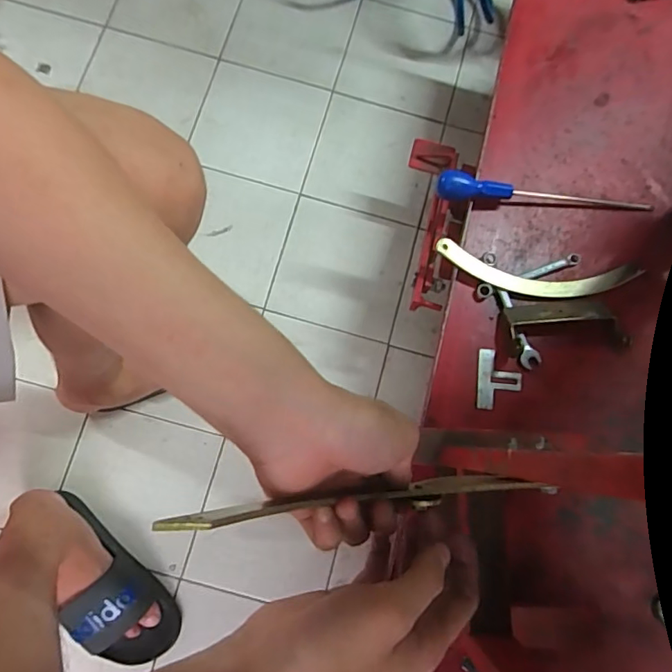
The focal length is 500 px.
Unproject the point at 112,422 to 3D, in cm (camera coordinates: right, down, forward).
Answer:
(-32.5, 12.5, 72.9)

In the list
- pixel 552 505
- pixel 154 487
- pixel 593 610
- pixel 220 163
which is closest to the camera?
pixel 593 610

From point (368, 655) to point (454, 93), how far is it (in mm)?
836

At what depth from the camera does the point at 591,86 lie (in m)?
0.657

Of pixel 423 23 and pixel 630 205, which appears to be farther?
pixel 423 23

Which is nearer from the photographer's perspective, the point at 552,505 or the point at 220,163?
the point at 552,505

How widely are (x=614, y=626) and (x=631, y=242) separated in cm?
44.1

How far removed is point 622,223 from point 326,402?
0.545 meters

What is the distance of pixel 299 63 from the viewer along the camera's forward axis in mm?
849

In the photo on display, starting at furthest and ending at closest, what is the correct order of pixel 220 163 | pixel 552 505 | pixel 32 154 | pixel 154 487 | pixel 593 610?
pixel 220 163
pixel 154 487
pixel 552 505
pixel 593 610
pixel 32 154

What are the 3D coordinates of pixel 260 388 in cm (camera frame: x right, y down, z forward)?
(-3.7, 2.6, 24.1)

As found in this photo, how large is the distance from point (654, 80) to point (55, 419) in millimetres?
942

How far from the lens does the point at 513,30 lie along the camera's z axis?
67.3 centimetres

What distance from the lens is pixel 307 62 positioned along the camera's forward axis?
849mm

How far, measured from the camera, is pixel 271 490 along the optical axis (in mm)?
256

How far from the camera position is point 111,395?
2.081ft

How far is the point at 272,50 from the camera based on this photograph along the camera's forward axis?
0.851m

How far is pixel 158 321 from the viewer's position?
0.237 meters

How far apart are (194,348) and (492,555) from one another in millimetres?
456

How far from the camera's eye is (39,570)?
1.639 ft

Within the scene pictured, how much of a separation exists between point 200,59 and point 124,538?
2.526ft

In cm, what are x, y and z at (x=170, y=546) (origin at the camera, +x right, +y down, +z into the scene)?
(-23.2, 29.5, 69.9)

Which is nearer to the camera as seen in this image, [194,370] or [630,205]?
[194,370]
